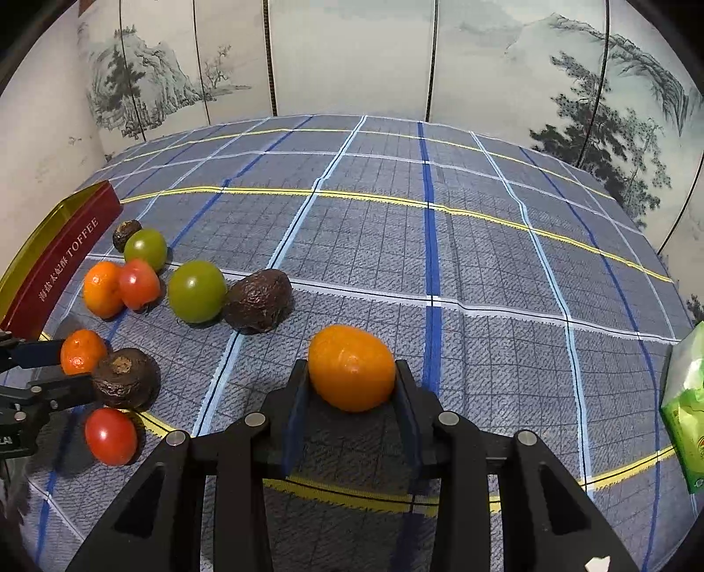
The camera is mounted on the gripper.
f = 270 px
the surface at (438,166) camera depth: 28.4 centimetres
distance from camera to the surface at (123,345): 13.4 centimetres
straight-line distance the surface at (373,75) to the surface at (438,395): 85.7 centimetres
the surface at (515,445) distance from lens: 6.0 centimetres
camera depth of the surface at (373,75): 59.9 centimetres
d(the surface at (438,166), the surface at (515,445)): 30.7 centimetres
